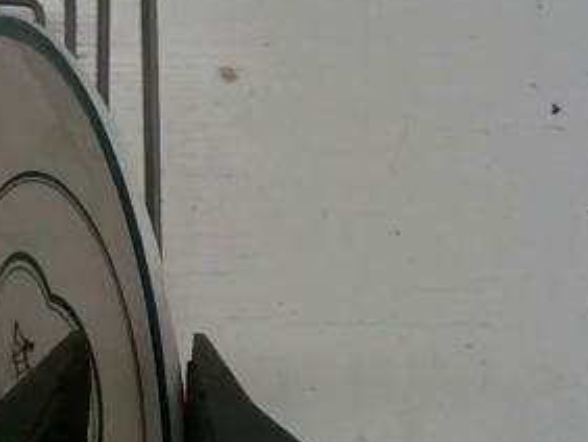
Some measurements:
The white plate near [5, 255] and the surface at [80, 259]: which one is nearer to the camera? The surface at [80, 259].
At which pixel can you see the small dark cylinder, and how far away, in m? The camera can't see the small dark cylinder from here.
Check the photo: how much farther is the surface at [564, 263] than the surface at [197, 299]? Approximately 0.062 m.
which of the surface at [63, 244] and the surface at [413, 201] does the camera see from farther away The surface at [413, 201].
